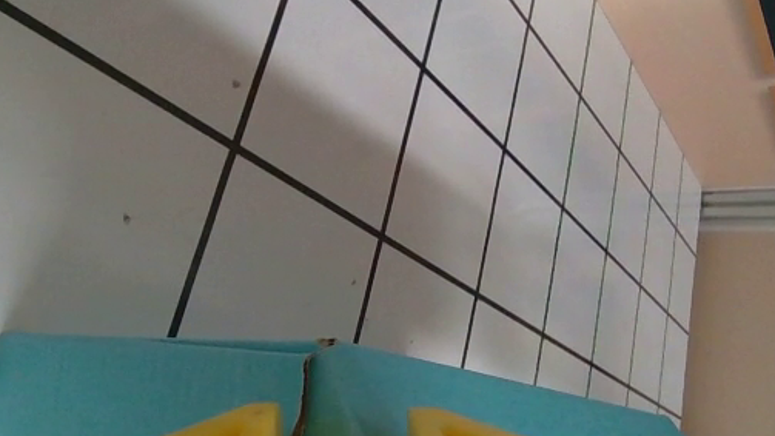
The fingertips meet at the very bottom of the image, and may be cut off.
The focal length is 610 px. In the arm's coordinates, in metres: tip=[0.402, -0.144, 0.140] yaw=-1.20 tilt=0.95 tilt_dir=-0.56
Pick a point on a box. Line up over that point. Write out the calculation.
Box: pixel (348, 385)
Going straight down, the gripper lands at: (326, 431)
Error right in the picture ≈ 0.006 m
Error up in the picture ≈ 0.006 m
Picture right, in the arm's axes = (cos(yaw), sin(yaw)) = (cos(-1.20), sin(-1.20)) = (0.362, -0.932)
Picture up, in the arm's axes = (-sin(yaw), cos(yaw)) = (0.932, 0.362)
Move = error right * picture right + error up * picture up = 0.006 * (0.362, -0.932) + 0.006 * (0.932, 0.362) = (0.008, -0.003) m
Target = tip + move = (0.402, -0.144) + (0.008, -0.003) = (0.410, -0.147) m
Distance to move = sqrt(0.008^2 + (-0.003)^2) = 0.009 m
Lined up already (within 0.02 m)? 0.009 < 0.02, so yes
